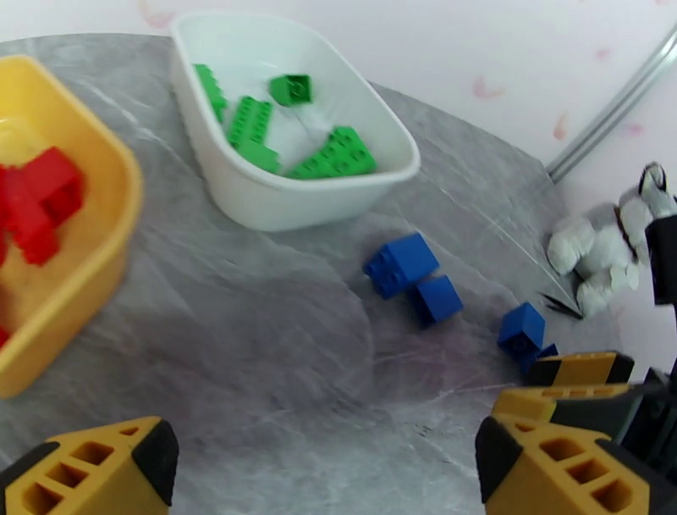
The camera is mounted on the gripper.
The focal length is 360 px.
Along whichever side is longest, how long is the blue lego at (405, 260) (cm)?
Around 5.0 cm.
